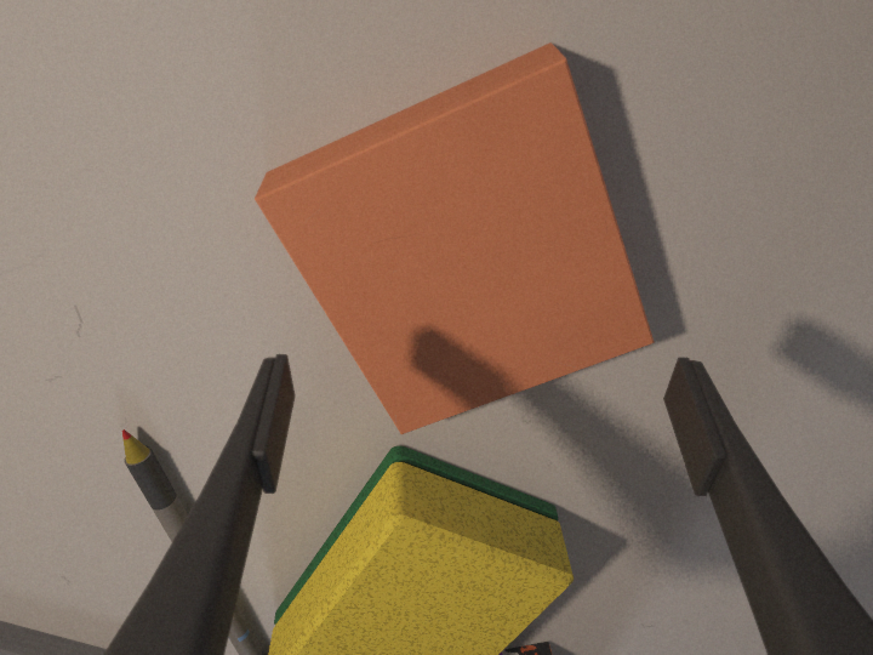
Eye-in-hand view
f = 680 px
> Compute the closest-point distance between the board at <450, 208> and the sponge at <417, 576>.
About 18 millimetres
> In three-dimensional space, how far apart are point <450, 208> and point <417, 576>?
About 108 millimetres
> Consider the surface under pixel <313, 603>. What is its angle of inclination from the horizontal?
About 90 degrees
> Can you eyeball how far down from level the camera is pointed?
About 57 degrees
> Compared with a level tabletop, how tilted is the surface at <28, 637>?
About 90 degrees
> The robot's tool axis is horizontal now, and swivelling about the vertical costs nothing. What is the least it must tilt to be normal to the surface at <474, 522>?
About 0 degrees
